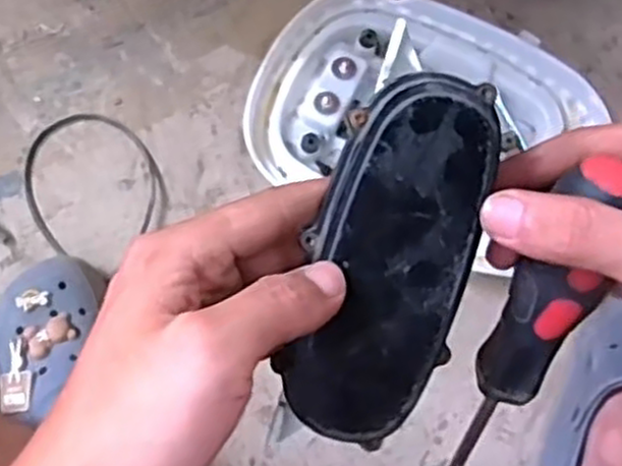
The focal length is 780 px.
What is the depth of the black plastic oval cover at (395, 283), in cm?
26.0
